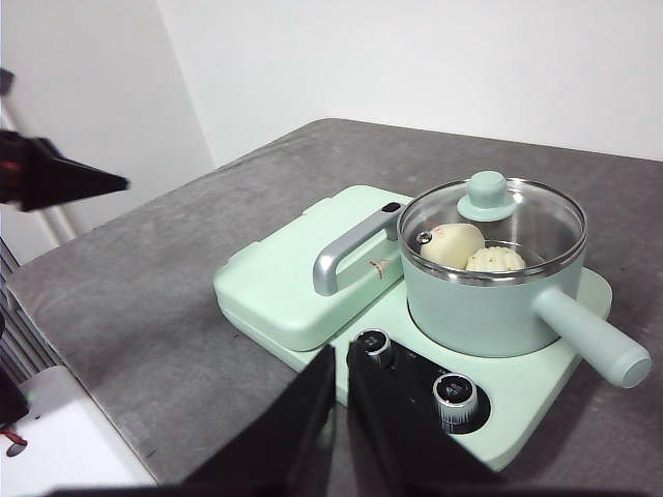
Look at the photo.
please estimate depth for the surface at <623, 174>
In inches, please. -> Roughly 27.2 in.
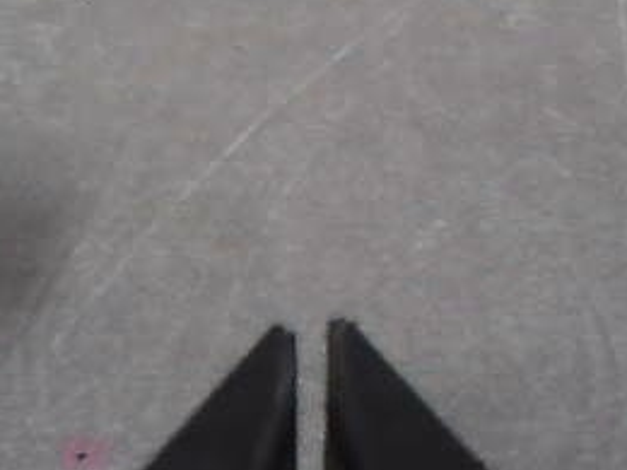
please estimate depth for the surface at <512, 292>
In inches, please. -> Roughly 11.8 in.
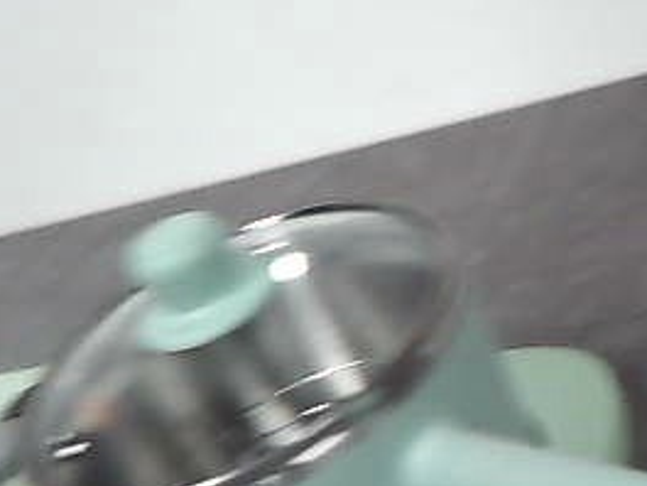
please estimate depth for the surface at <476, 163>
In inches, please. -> Roughly 29.3 in.
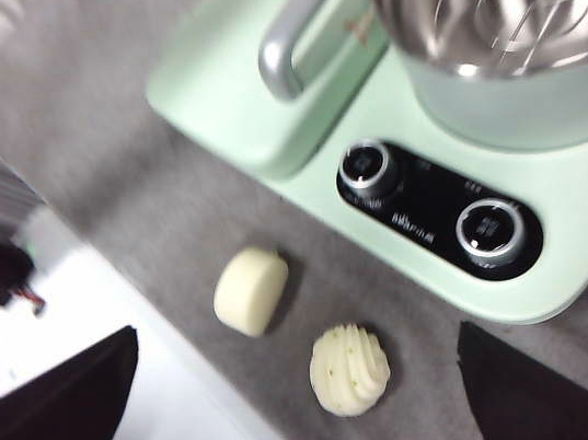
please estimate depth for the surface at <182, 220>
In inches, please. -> Roughly 18.2 in.
